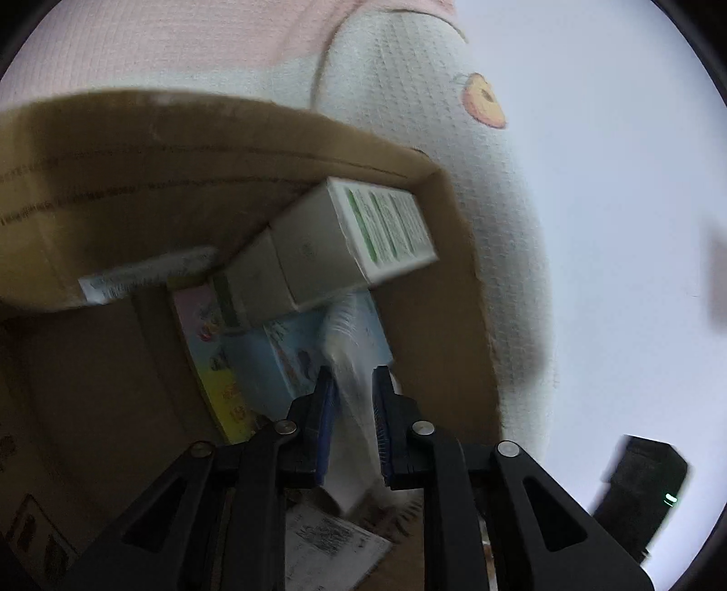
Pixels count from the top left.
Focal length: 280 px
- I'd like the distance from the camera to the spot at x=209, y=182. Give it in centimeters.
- ~9.4 centimeters.
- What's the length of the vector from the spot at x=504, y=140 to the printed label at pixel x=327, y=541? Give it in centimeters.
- ~38.2 centimeters.
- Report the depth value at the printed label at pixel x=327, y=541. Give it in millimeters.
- ~169 millimeters.
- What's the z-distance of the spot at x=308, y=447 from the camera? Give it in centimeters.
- ~7.0 centimeters.
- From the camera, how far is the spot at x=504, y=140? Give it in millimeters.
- ~202 millimeters.
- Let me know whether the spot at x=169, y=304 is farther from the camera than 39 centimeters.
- No.
